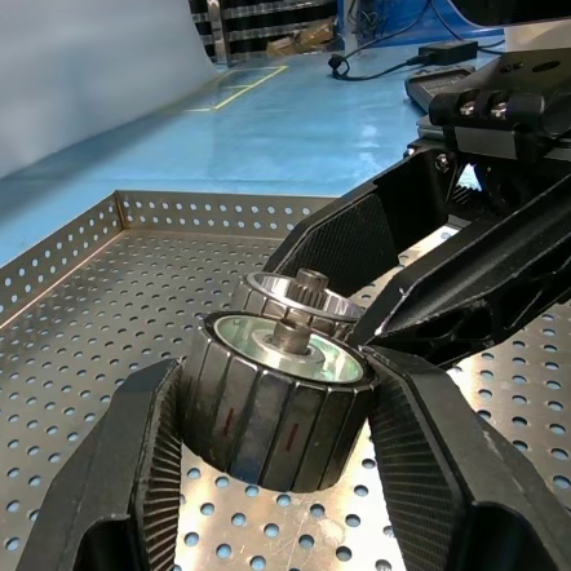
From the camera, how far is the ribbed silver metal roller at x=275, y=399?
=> 8.1 centimeters
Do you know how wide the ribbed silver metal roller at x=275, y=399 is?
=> 3.2 centimeters
